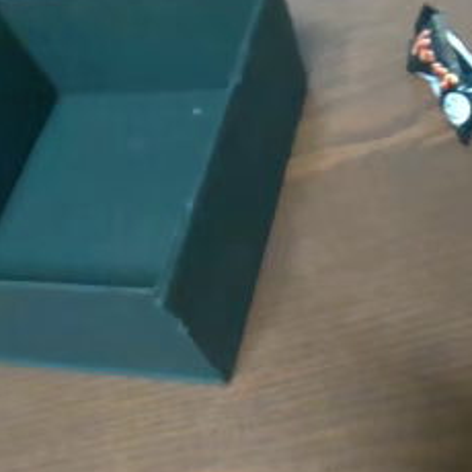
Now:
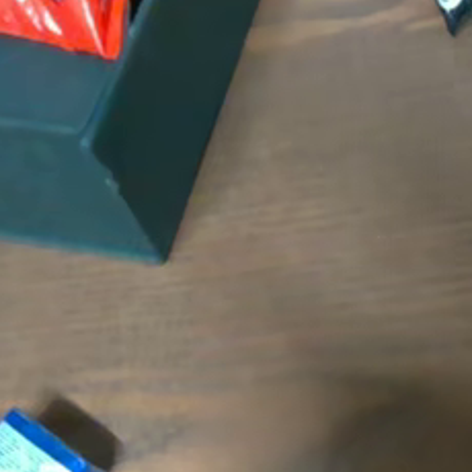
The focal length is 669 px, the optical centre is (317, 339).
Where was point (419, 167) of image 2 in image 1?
[448, 266]
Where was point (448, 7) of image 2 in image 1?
[457, 122]
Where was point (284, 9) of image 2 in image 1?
[316, 139]
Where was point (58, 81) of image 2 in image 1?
[130, 223]
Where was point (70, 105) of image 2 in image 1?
[142, 243]
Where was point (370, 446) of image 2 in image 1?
out of view
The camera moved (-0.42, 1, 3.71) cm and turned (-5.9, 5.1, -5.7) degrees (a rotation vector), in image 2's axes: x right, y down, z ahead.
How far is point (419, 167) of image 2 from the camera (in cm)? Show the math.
Same point in image 1: (448, 266)
Lens distortion: small
Corrected for the turn = (448, 266) rotated by (5.9, -5.1, 5.7) degrees = (399, 207)
Shift in y = 207 - 167 = 40 px
Pixels from centre = 207 - 339 = -132 px
Depth = (focal length × move down - pixels from centre × move ahead) / shift = (669 × 1 - (-132) × 3.71) / 40 = (669 - (-489.72)) / 40 = 1158.72 / 40 = 29.0 cm
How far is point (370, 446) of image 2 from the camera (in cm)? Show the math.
Same point in image 1: out of view, so can't triangulate
Depth by eye ≈ 24.1 cm
